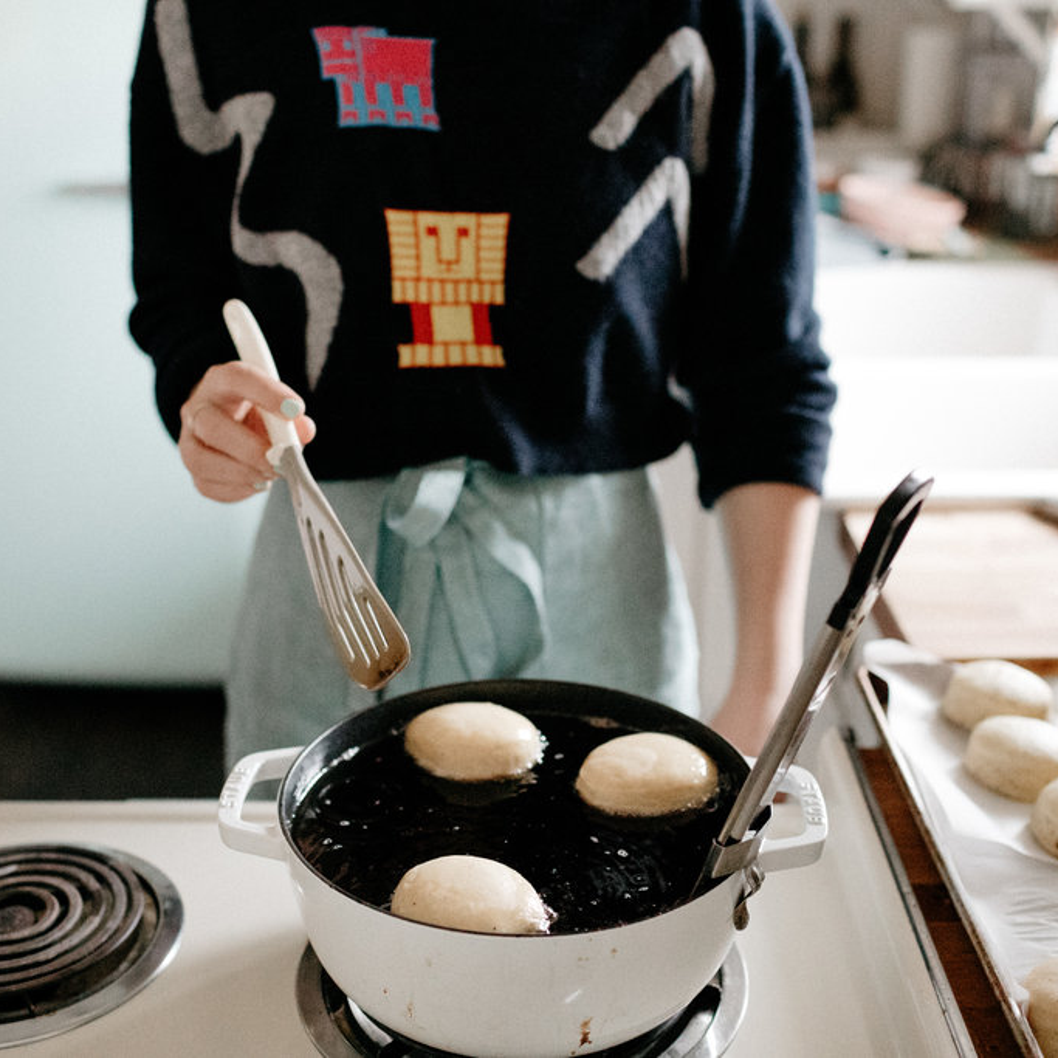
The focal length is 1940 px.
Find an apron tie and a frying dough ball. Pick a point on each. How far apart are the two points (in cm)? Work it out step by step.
Apron tie: at (463, 575), depth ≈ 144.0 cm
Frying dough ball: at (470, 897), depth ≈ 101.9 cm
Gap in the image plane ≈ 16.0 cm
Depth gap = 144.0 - 101.9 = 42.1 cm
Distance = √(gap in the image plane² + depth gap²) = √(16.0² + 42.1²) = 45.0 cm
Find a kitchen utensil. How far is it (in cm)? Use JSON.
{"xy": [814, 685], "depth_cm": 94.5}
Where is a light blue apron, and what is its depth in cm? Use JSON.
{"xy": [467, 594], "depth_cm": 144.1}
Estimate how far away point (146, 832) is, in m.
1.265
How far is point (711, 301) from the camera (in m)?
1.471
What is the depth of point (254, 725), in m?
1.511
